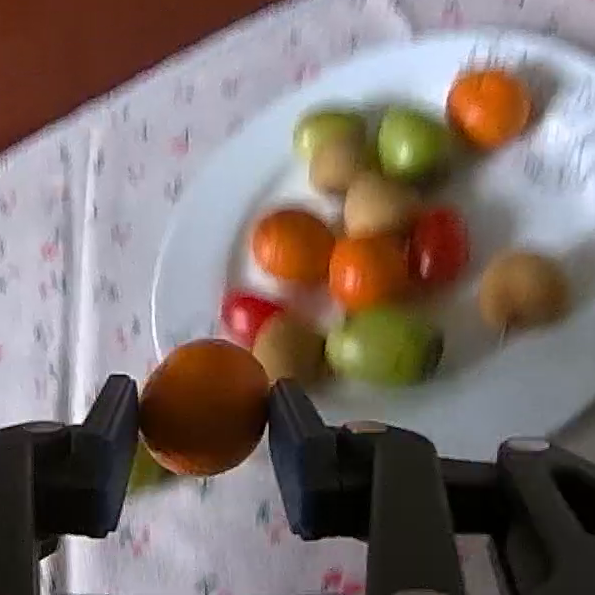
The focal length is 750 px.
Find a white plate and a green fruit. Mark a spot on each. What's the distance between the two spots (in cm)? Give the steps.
White plate: pixel (589, 190), depth: about 23.8 cm
Green fruit: pixel (389, 348), depth: about 21.9 cm
Offset across the image: about 9.4 cm
Depth offset = 23.8 - 21.9 = 1.9 cm
Total distance = sqrt(offset across the image^2 + depth offset^2) = sqrt(9.4^2 + 1.9^2) = 9.6 cm
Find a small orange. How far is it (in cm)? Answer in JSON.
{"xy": [489, 104], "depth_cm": 26.4}
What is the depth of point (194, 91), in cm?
41.2
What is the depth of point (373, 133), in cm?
31.7
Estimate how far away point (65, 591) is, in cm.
24.8
